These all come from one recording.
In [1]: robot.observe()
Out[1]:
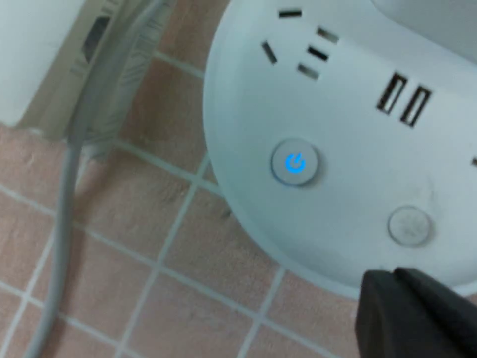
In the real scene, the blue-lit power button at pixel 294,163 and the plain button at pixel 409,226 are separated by 4 centimeters, point to point.
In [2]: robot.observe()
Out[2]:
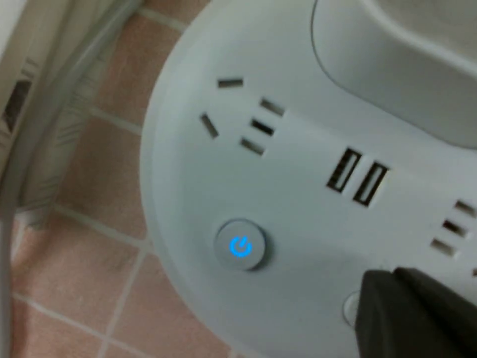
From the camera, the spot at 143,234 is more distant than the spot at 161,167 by 3 centimeters.
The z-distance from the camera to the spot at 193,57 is 14 centimeters.
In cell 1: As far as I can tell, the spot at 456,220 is 16 centimeters from the camera.
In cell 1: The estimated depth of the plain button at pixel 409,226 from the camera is 16 centimeters.
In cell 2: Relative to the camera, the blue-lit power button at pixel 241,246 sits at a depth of 14 centimeters.
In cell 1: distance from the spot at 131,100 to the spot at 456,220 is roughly 13 centimeters
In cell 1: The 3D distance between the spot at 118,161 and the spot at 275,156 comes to 7 centimeters.
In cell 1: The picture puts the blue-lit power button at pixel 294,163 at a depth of 16 centimeters.
